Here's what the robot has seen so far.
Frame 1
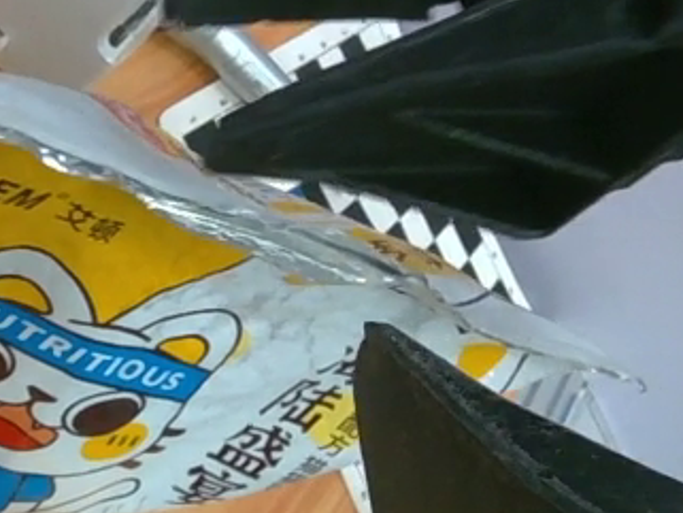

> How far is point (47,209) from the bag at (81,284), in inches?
1.1 inches
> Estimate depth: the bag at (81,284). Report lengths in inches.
8.9 inches
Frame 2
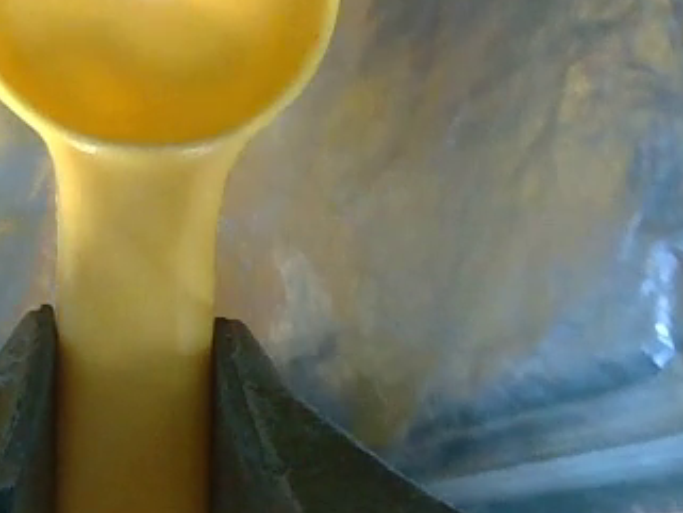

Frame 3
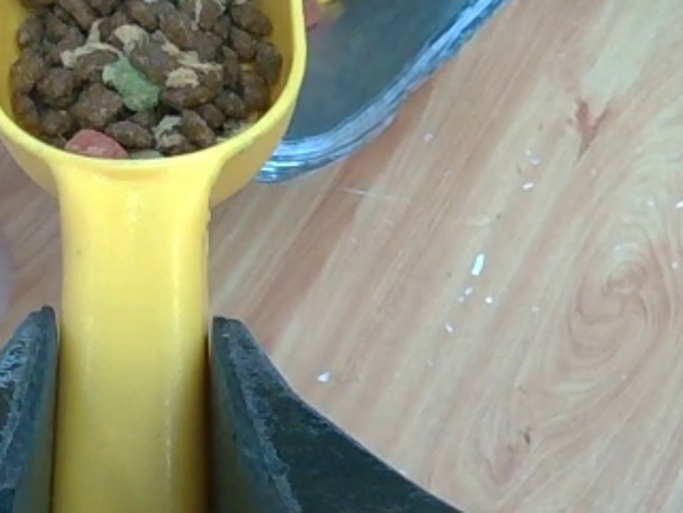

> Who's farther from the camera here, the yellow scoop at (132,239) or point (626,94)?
Point (626,94)
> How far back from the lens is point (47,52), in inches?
6.5 inches
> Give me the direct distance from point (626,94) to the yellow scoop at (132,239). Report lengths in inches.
11.4 inches
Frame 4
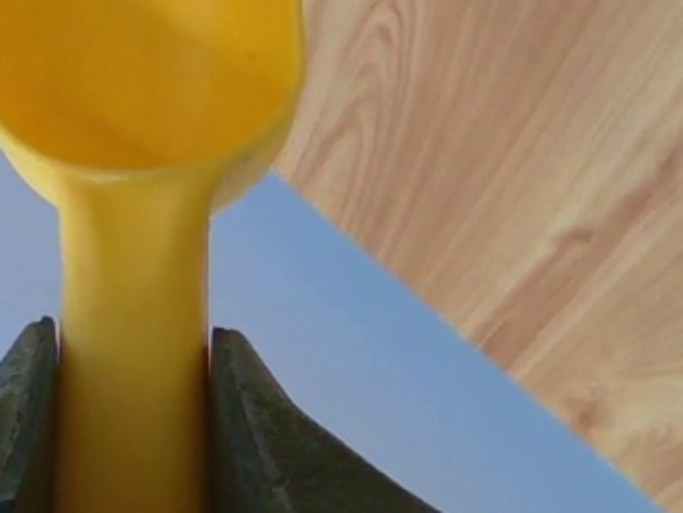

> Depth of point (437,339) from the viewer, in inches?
20.7 inches
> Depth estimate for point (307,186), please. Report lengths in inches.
20.0 inches
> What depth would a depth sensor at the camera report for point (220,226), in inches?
21.5 inches
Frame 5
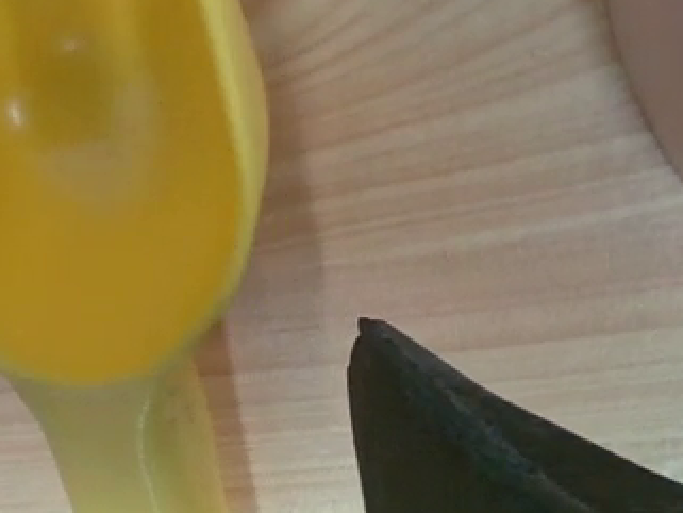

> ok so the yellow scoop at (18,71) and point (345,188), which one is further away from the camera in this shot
Point (345,188)
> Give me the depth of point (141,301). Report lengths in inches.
5.0 inches
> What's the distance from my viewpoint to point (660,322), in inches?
6.8 inches
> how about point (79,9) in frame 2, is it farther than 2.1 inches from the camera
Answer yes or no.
Yes
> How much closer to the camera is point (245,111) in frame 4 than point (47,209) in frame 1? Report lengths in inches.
2.2 inches
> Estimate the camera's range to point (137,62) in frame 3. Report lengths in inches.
6.5 inches
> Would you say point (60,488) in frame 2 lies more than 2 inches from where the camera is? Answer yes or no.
Yes
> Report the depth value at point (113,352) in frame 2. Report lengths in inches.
4.7 inches
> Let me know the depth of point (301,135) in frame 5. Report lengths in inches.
6.3 inches
